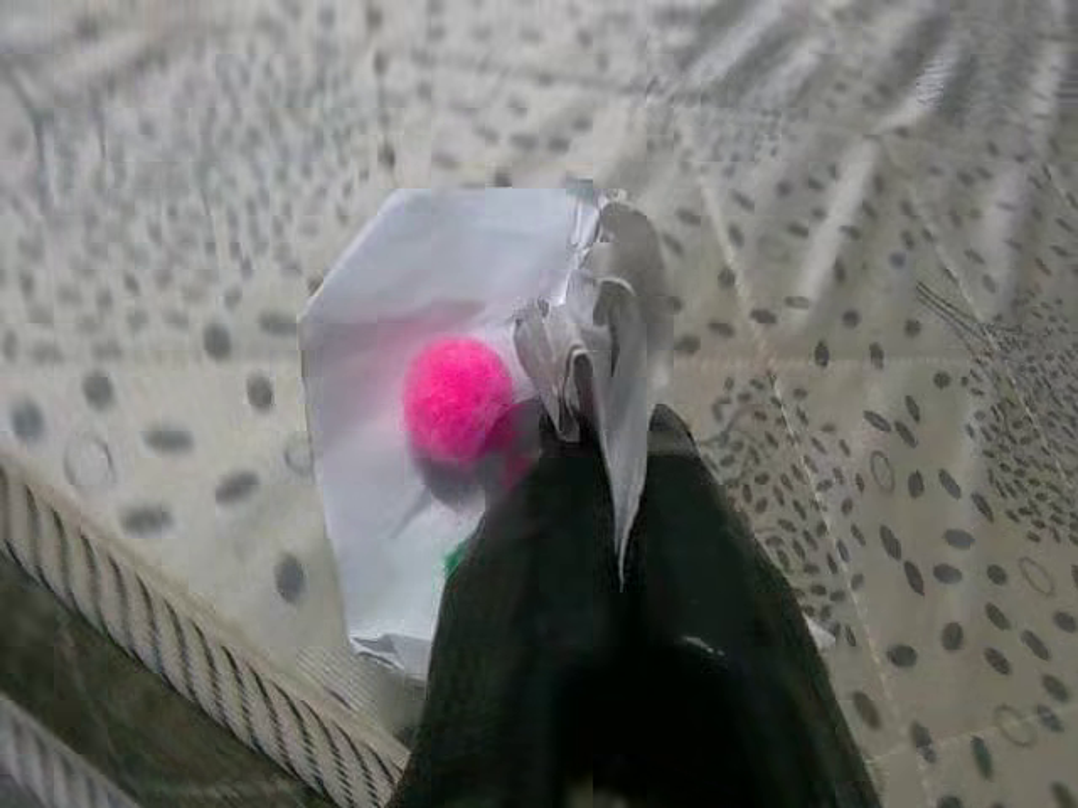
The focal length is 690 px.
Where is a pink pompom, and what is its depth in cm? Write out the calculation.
Position in the image: (458, 386)
Opposite edges: (423, 452), (484, 346)
Size in the image = √((484 - 423)² + (452 - 346)²) = 122 px
Physical size ≈ 2.0 cm
Depth = focal length · physical size / size in the image = 690 · 2.0 / 122 = 11.3 cm
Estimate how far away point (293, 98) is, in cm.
18.1
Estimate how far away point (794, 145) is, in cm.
24.5
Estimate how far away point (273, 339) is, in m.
0.149
